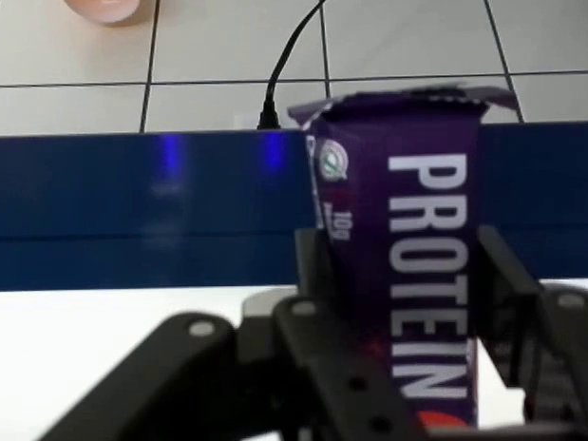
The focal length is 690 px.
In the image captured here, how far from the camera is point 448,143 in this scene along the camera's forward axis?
0.144m

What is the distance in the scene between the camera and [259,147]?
0.926 feet

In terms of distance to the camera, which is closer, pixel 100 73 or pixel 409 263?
pixel 409 263

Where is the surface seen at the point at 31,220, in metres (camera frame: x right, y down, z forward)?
(-0.099, 0.000, 0.259)

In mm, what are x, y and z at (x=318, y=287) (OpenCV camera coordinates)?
(5, 13, 137)

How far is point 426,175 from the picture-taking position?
5.75 inches

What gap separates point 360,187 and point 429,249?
0.021 metres

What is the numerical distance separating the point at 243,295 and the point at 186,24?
2.135 feet

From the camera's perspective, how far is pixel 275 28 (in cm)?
82.6

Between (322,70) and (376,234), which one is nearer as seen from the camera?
(376,234)

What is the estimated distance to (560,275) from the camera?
0.246 m

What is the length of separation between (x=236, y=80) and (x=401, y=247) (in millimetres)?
654

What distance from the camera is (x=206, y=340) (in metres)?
0.116

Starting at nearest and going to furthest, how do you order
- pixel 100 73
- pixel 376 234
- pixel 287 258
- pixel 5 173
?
pixel 376 234
pixel 287 258
pixel 5 173
pixel 100 73

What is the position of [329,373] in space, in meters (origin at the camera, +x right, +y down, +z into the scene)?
(0.005, 0.022, 0.100)

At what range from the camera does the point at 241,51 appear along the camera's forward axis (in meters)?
0.804

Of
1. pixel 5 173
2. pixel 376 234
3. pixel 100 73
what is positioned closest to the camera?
pixel 376 234

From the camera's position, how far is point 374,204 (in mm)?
148

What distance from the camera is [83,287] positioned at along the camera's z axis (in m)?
0.242

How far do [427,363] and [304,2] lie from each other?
2.493 ft

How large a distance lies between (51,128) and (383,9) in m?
0.419

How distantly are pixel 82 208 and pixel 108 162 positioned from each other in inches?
0.94
